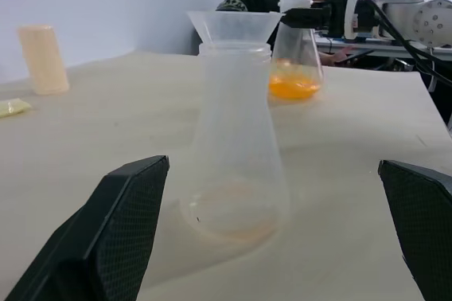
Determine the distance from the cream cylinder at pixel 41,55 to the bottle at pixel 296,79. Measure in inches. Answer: Around 15.2in, point to point.
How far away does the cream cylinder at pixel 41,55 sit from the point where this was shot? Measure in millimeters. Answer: I'd say 473mm.
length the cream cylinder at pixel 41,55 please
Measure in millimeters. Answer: About 101mm.
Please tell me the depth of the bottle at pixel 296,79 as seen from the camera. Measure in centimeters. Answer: Somewhere near 43.8cm.
